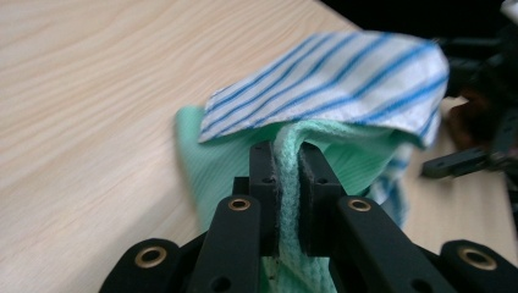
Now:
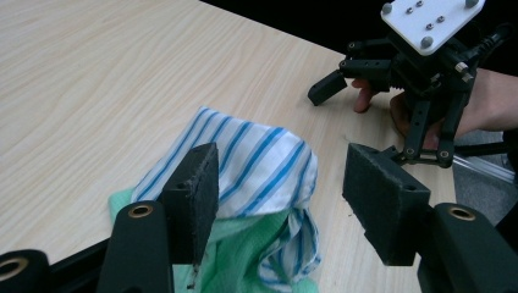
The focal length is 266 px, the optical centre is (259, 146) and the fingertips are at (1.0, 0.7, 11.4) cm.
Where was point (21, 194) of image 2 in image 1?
[69, 101]
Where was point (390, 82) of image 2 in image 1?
[469, 86]
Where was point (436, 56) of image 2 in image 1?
out of view
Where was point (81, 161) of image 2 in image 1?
[141, 83]
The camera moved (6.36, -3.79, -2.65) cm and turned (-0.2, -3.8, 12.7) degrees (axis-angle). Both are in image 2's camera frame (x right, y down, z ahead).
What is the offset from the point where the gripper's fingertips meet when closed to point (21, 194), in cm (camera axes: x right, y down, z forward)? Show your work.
In image 1: (69, 101)
Lens distortion: small
With the camera's turn undone = (69, 101) rotated by (0.2, 3.8, -12.7) degrees = (89, 141)
Parallax in x = 89 - 21 = 68 px
Pixels from centre = 89 - 259 = -170 px
Depth = (focal length * move right - pixels from centre * move ahead) / parallax = (266 * 6.36 - (-170) * (-2.65)) / 68 = (1691.76 - 450.5) / 68 = 1241.26 / 68 = 18.3 cm
Right of the camera = (x - centre x) * depth / focal length = (21 - 259) * 18.3 / 266 = -16.4 cm
Down from the camera = (y - centre y) * depth / focal length = (194 - 146) * 18.3 / 266 = 3.3 cm
From the fingertips = (right, down, depth) - fingertips = (-16.4, 3.3, 18.3) - (1.0, 0.7, 11.4) = (-17.4, 2.6, 6.9) cm
If I closed now, would that point be between the fingertips? no
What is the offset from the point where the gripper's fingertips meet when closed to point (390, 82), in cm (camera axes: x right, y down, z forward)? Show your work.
In image 1: (469, 86)
Lens distortion: small
With the camera's turn undone = (469, 86) rotated by (0.2, 3.8, -12.7) degrees = (479, 32)
Parallax in x = 479 - 390 = 89 px
Pixels from centre = 479 - 259 = 220 px
Depth = (focal length * move right - pixels from centre * move ahead) / parallax = (266 * 6.36 - 220 * (-2.65)) / 89 = (1691.76 - (-583)) / 89 = 2274.76 / 89 = 25.6 cm
Right of the camera ≈ 12.7 cm
Down from the camera ≈ -6.2 cm
From the fingertips = (right, down, depth) - fingertips = (12.7, -6.2, 25.6) - (1.0, 0.7, 11.4) = (11.7, -6.9, 14.2) cm
If I closed now, would that point be between the fingertips? no
